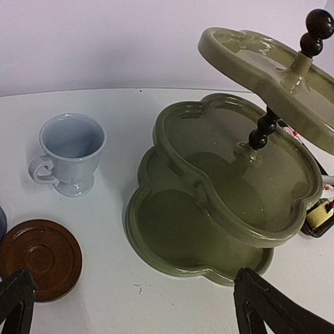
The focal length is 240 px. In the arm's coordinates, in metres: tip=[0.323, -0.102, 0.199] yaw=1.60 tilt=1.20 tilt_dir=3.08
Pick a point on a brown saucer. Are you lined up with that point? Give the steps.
Brown saucer: pixel (40, 257)
Spot straight below the gripper: (99, 320)
Gap right in the image ≈ -0.081 m
Gap up in the image ≈ 0.069 m
Image right, in the arm's axes = (cos(yaw), sin(yaw)) = (cos(1.60), sin(1.60)) = (-0.029, 1.000)
Image up, in the arm's axes = (-sin(yaw), cos(yaw)) = (-1.000, -0.029)
Move = gap right × image right + gap up × image up = -0.081 × (-0.029, 1.000) + 0.069 × (-1.000, -0.029) = (-0.067, -0.083) m
Target = tip + move = (0.323, -0.102) + (-0.067, -0.083) = (0.256, -0.185) m
Distance to move = √((-0.067)² + (-0.083)²) = 0.107 m
Lined up (within 0.02 m)? 0.107 ≥ 0.02, so no
